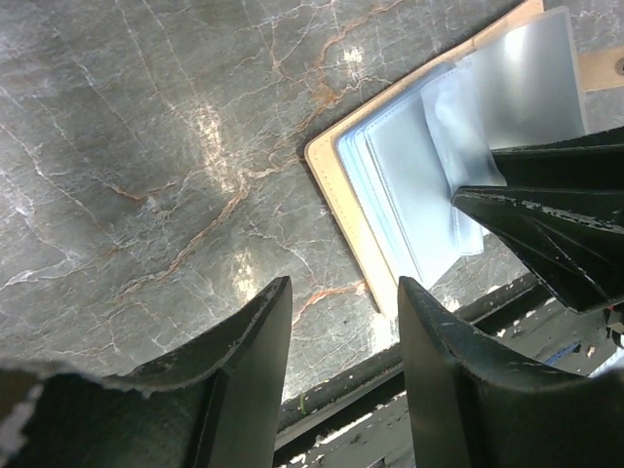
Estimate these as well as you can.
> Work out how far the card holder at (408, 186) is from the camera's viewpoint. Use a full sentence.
Along the camera's viewing axis, the card holder at (408, 186) is 19.7 centimeters out.
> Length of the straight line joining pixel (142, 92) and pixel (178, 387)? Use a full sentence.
From pixel (142, 92) to pixel (178, 387) it is 11.2 centimeters.
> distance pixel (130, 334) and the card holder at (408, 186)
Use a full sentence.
The card holder at (408, 186) lies at a distance from pixel (130, 334) of about 13.1 centimeters.
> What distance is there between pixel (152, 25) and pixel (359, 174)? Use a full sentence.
The distance separating pixel (152, 25) and pixel (359, 174) is roughly 9.2 centimeters.
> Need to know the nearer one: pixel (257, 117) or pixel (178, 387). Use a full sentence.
Of pixel (257, 117) and pixel (178, 387), the lower depth value goes to pixel (178, 387).
